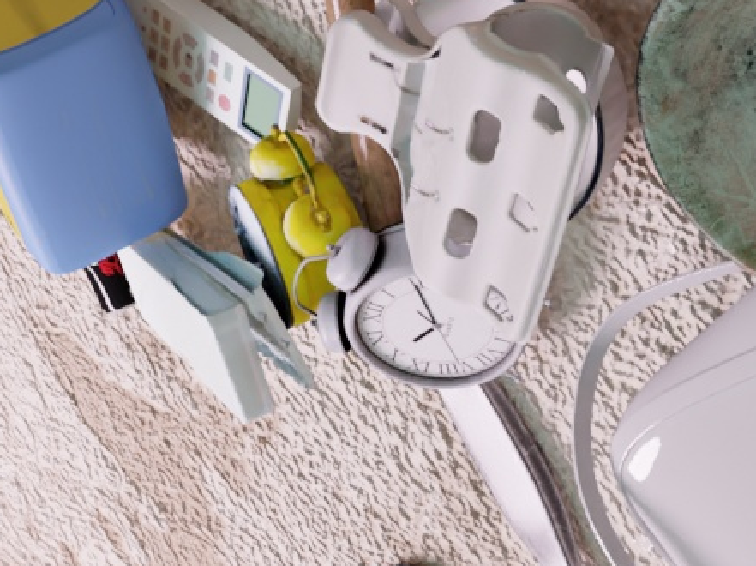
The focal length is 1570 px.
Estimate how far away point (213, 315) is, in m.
0.85
